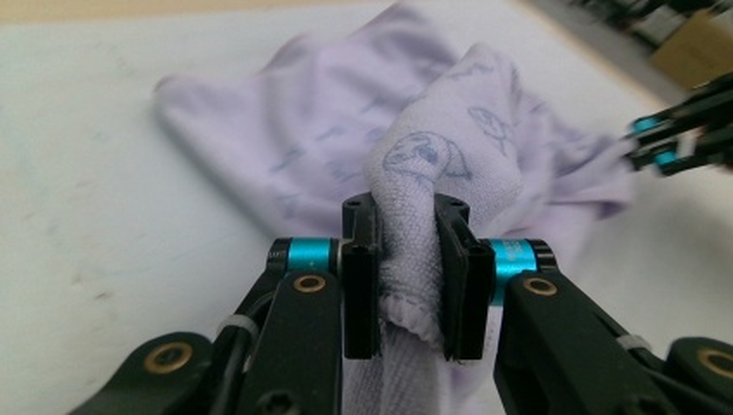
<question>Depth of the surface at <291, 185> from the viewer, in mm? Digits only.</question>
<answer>232</answer>
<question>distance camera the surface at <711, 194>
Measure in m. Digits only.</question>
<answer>0.402</answer>
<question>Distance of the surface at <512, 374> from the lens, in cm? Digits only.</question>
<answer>7.0</answer>
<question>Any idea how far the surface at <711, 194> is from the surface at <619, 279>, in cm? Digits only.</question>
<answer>23.8</answer>
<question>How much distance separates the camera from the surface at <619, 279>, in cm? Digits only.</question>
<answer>27.2</answer>
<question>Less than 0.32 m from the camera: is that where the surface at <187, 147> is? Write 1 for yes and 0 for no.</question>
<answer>1</answer>
